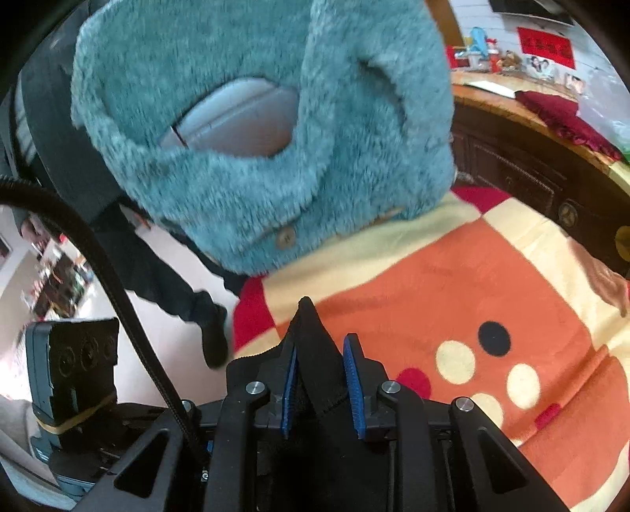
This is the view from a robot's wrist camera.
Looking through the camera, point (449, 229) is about 22.5 centimeters away.
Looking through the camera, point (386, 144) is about 19.3 centimeters away.
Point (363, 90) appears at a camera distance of 17.1 centimeters.
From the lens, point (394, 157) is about 19.6 centimeters away.
